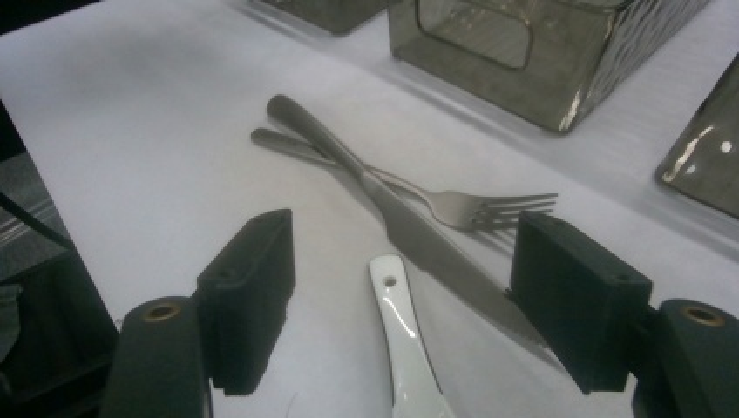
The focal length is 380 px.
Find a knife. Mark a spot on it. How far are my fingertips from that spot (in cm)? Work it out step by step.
Where the fingertips would meet: at (398, 238), depth ≈ 11.2 cm
Knife: at (419, 239), depth ≈ 19.5 cm
Ahead = object depth − fingertip depth = 19.5 − 11.2 = 8.3 cm
Right of the fingertips ≈ 1.7 cm
Down from the fingertips ≈ 0.7 cm
Total distance = √(ahead² + right² + down²) = √(8.3² + 1.7² + 0.7²) = 8.5 cm
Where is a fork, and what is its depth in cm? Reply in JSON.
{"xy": [467, 213], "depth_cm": 20.1}
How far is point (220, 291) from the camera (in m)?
0.07
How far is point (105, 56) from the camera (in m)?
0.35
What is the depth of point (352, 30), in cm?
33.0
